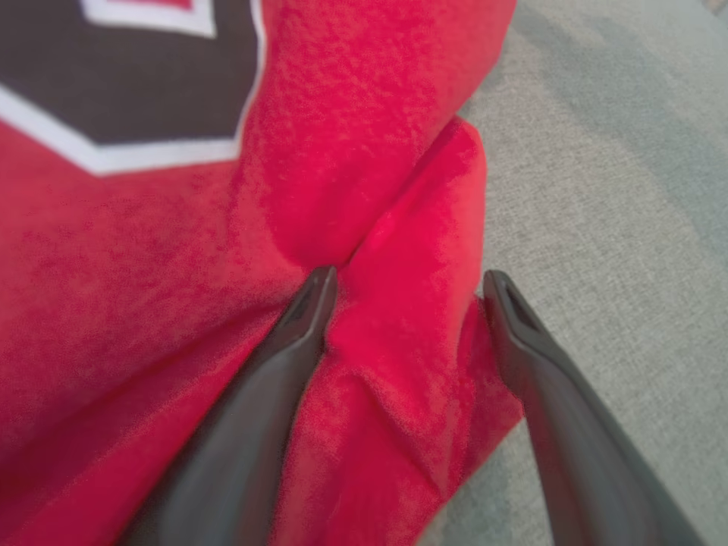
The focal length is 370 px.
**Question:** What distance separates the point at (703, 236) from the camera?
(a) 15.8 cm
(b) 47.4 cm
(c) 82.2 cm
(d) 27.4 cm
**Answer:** (a)

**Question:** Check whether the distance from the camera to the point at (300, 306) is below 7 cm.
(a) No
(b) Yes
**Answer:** (a)

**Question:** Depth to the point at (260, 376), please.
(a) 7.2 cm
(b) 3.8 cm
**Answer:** (a)

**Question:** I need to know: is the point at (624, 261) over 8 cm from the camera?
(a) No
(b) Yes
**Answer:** (b)

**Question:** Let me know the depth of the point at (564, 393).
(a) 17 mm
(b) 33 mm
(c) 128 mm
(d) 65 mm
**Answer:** (d)

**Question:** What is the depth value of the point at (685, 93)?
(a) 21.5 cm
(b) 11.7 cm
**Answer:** (a)

